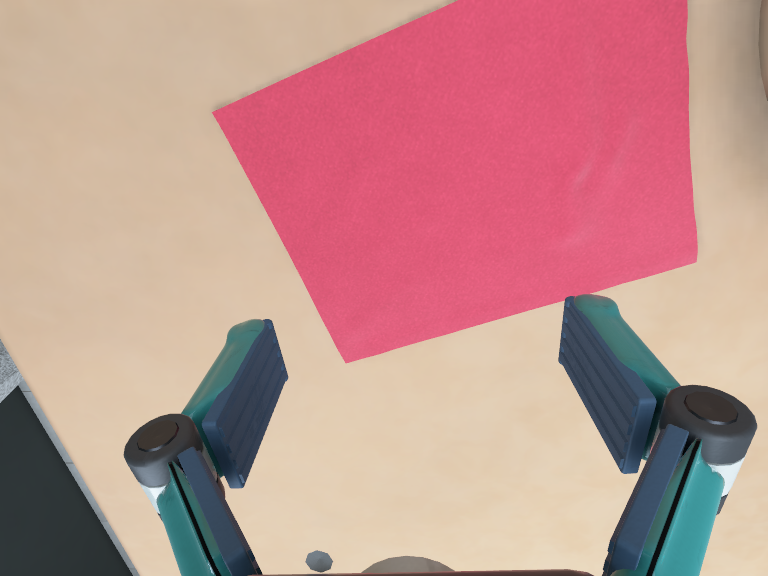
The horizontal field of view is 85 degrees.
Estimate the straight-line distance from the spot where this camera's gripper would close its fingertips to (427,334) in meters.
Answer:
0.187

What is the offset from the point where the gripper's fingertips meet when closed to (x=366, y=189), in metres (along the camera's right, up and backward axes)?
(-0.022, 0.080, -0.134)

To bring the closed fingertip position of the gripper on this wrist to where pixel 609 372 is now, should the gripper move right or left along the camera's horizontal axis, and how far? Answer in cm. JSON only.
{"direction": "right", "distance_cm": 4.3}

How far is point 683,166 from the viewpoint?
254 mm

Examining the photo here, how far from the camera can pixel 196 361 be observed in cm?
34.3

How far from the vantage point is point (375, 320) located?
316 millimetres

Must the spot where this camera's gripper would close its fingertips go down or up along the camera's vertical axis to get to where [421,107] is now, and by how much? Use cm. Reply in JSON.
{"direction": "up", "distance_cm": 12.2}

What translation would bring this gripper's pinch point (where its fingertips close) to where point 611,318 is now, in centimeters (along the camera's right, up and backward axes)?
(5.1, 0.9, 2.1)

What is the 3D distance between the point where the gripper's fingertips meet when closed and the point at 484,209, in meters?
0.163

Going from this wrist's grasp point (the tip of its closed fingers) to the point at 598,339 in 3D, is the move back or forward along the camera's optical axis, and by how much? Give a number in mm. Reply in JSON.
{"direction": "back", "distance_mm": 27}

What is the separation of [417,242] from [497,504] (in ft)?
0.955

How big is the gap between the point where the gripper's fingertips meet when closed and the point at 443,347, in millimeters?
197

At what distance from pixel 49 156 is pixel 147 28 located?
107mm

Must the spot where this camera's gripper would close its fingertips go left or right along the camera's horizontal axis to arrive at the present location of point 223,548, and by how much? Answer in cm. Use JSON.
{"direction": "left", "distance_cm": 3.8}

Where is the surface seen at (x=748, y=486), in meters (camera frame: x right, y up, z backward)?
(0.336, -0.183, -0.390)

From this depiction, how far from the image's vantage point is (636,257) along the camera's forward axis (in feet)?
0.932

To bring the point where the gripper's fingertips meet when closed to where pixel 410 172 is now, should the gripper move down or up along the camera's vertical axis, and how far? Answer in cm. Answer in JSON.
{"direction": "up", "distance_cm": 8.9}

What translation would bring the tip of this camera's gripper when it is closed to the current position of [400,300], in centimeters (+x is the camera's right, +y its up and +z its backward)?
(0.1, 0.8, -17.2)

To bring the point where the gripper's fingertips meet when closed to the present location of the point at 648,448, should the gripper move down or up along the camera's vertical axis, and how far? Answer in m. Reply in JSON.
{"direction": "down", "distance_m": 0.021}

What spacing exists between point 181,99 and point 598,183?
25.6cm
